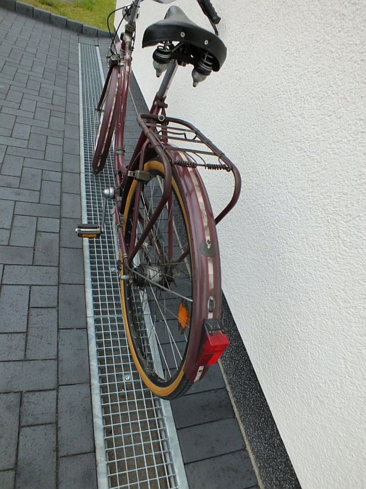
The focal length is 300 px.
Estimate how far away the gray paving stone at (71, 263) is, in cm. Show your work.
Opposite edges: (71, 248), (71, 283)
Actual span ≈ 25.6 cm
Apparent span = 283 - 248 = 35 px
Depth = focal length × actual span / apparent span = 300 × 25.6 / 35 = 219.4 cm
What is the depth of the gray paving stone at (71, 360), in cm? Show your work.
Opposite edges: (72, 329), (73, 383)
Actual span ≈ 31.4 cm
Apparent span = √((73 - 72)² + (383 - 329)²) = 54 px
Depth = focal length × actual span / apparent span = 300 × 31.4 / 54 = 174.4 cm
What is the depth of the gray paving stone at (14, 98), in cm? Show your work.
Opposite edges: (3, 97), (22, 97)
Actual span ≈ 22.0 cm
Apparent span = 22 - 3 = 19 px
Depth = focal length × actual span / apparent span = 300 × 22.0 / 19 = 347.4 cm
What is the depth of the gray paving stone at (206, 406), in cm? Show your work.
Opposite edges: (173, 414), (231, 402)
Actual span ≈ 34.5 cm
Apparent span = √((231 - 173)² + (414 - 402)²) = 59 px
Depth = focal length × actual span / apparent span = 300 × 34.5 / 59 = 175.4 cm
